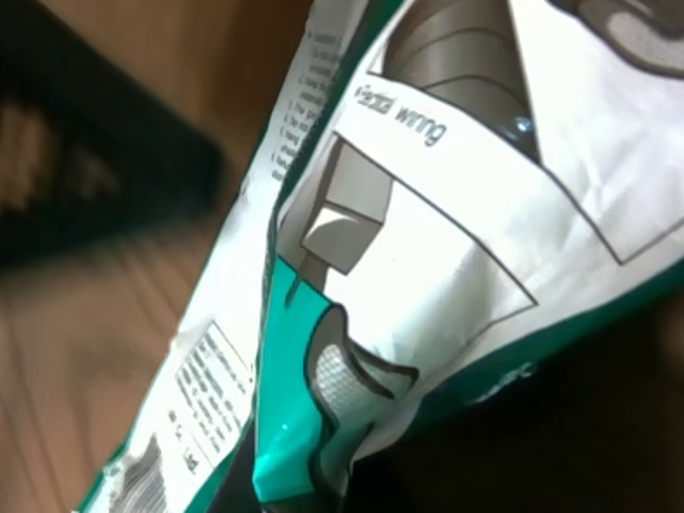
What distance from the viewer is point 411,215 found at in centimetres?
7.3

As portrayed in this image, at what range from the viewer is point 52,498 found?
0.20 metres

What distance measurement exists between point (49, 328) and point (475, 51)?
206mm

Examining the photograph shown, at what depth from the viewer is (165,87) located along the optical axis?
19.5cm

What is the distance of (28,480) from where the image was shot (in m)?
0.21

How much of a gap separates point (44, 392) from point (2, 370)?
4.0 cm

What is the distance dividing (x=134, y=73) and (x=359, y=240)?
0.560ft

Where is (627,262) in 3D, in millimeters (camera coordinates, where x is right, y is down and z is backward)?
(33, 1, -67)

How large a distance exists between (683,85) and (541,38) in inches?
0.64

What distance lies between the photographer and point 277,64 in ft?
0.54

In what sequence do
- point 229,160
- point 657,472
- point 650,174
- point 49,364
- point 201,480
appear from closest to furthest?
point 650,174, point 657,472, point 201,480, point 229,160, point 49,364

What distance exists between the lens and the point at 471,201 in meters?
0.07

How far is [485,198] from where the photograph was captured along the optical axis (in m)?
0.07

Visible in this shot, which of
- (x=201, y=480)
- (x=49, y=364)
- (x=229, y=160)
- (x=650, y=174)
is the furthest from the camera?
(x=49, y=364)

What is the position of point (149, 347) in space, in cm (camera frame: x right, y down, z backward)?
(-6.3, 2.9, -17.8)

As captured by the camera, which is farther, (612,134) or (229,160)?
(229,160)

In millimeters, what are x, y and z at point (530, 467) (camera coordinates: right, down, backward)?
(35, 39, -108)

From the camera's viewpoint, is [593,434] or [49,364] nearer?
[593,434]

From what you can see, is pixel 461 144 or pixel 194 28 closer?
pixel 461 144

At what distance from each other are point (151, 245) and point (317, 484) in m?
0.13

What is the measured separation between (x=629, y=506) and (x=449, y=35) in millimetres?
83

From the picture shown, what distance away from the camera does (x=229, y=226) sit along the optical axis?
0.516 feet

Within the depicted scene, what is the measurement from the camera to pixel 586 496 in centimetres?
10.2
